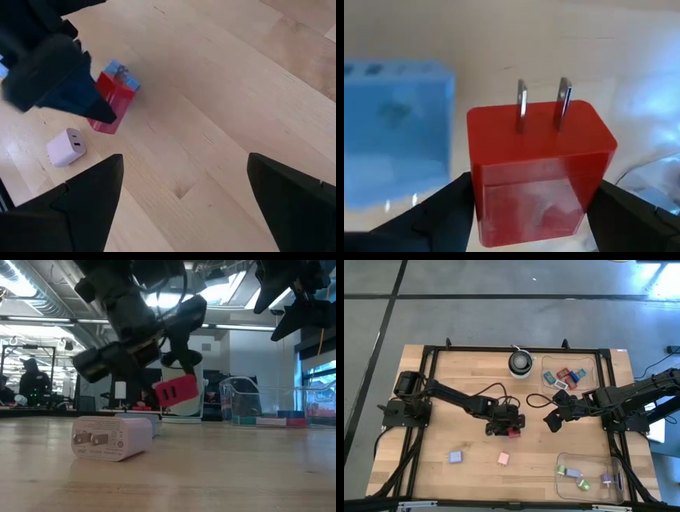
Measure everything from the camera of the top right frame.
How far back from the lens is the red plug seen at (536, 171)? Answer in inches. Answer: Approximately 2.9 inches.
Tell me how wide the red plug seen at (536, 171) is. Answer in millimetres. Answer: Approximately 44 millimetres.
